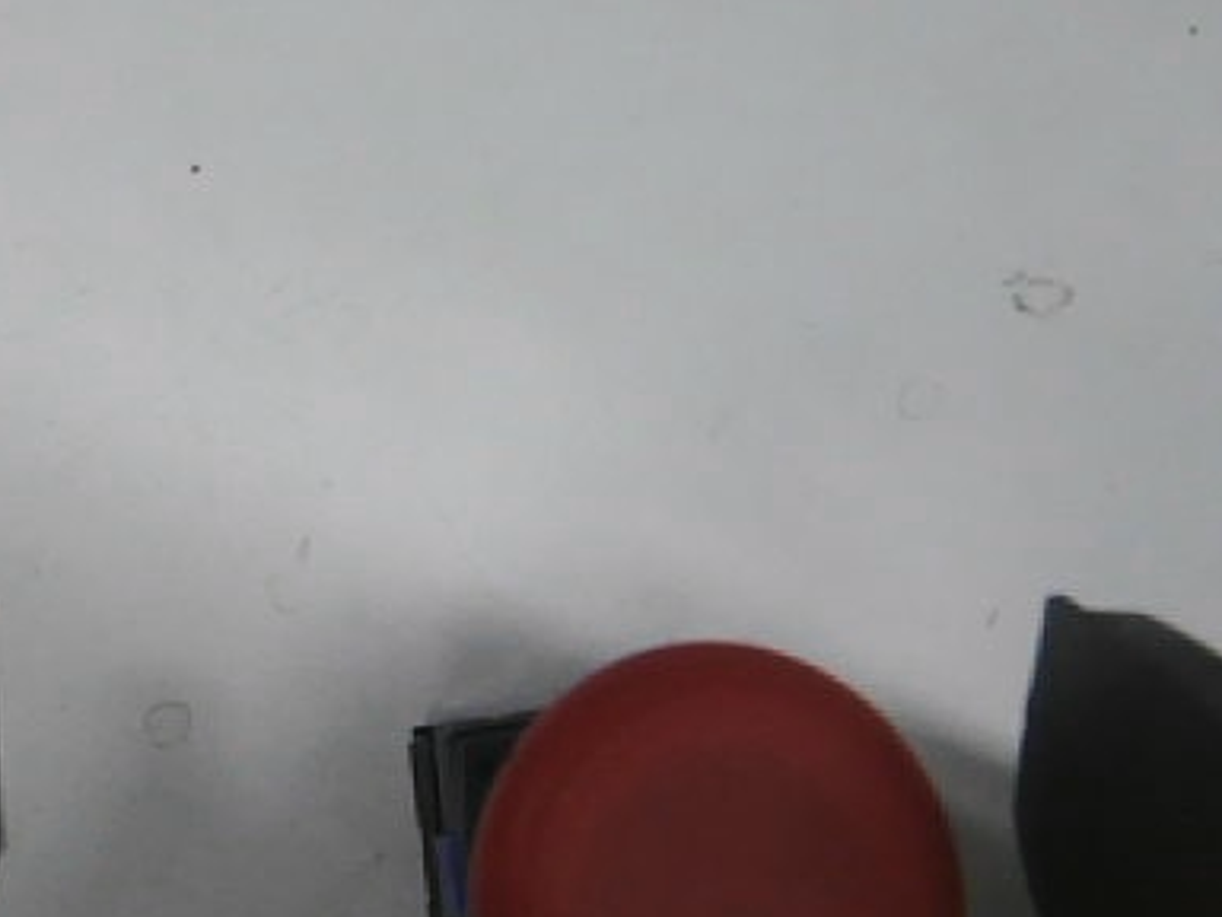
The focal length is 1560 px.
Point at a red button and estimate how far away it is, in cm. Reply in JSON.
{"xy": [714, 867], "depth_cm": 12.2}
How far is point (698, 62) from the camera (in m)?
0.221
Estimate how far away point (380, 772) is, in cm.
19.2
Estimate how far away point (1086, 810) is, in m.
0.100
